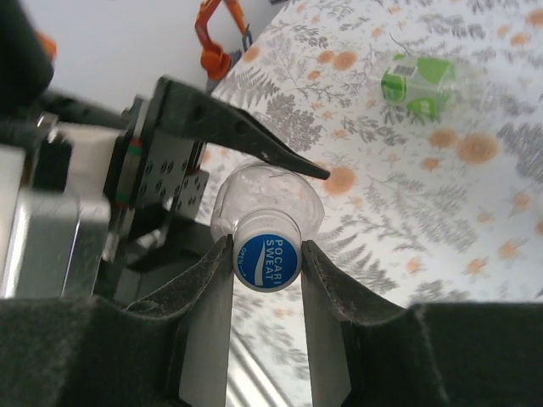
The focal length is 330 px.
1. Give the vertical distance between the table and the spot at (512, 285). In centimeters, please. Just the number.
0.0
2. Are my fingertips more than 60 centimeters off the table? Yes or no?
no
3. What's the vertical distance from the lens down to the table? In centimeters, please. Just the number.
41.4
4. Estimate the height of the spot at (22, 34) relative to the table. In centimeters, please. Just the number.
37.5
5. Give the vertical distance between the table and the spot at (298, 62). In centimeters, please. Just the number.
0.0
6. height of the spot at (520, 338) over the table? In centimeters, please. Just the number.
37.1
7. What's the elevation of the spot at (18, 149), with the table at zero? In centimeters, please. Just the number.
37.8
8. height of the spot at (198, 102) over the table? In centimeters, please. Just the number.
32.9
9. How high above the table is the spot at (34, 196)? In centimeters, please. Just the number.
37.1
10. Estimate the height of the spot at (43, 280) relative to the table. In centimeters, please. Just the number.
35.8
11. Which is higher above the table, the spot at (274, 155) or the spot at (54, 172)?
spot at (54, 172)
